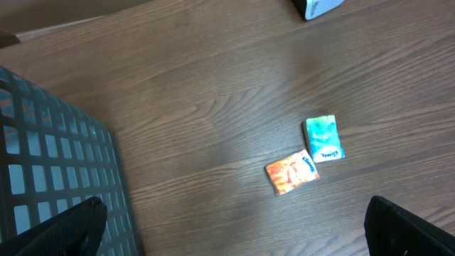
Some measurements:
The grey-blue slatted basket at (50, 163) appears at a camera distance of 23.8 centimetres.
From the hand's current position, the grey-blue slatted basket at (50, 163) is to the left.
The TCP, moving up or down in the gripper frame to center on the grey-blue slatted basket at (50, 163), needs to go 6.6 centimetres down.
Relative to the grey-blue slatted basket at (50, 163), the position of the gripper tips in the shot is lower.
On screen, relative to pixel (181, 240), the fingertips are higher.
